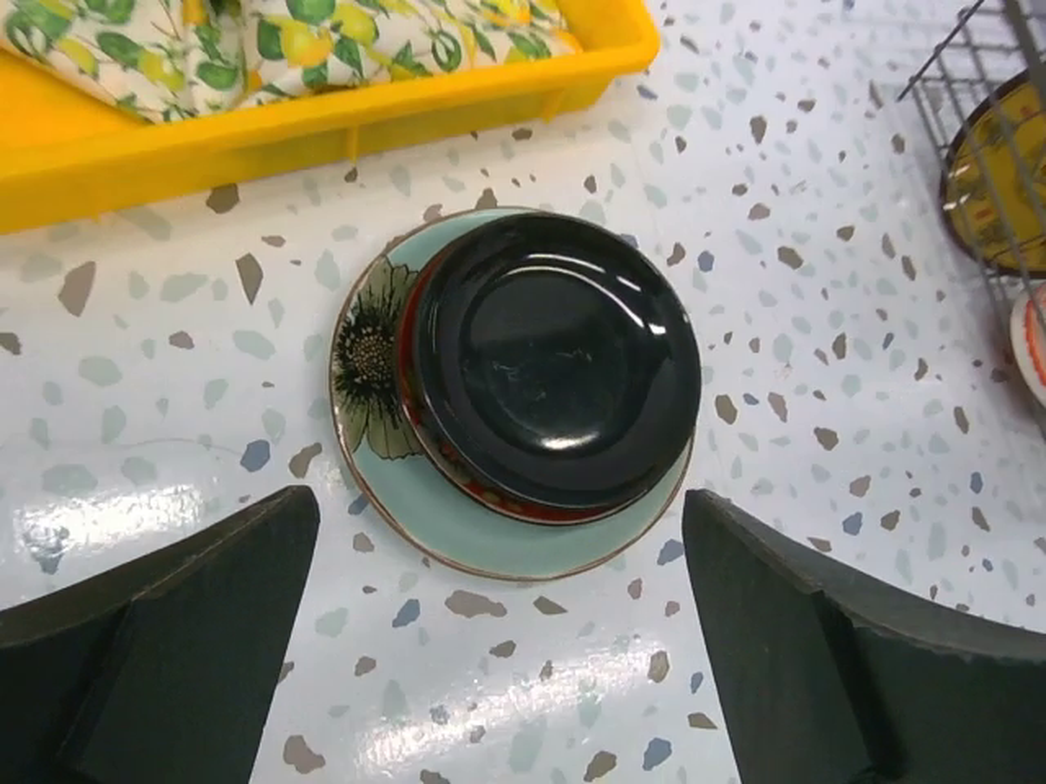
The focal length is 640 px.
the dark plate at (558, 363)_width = 15 cm
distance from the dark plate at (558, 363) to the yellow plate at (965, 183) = 39 cm
